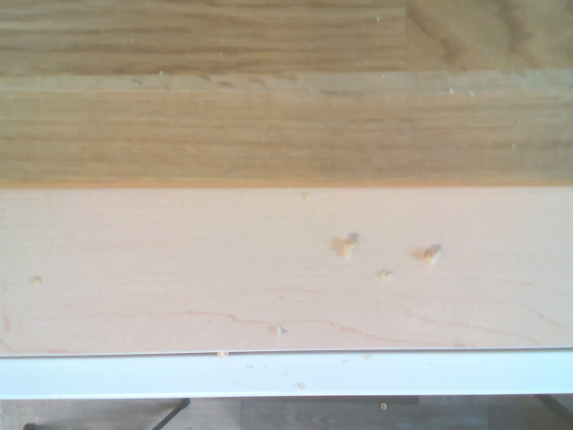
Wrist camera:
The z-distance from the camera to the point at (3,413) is 58.3 cm.
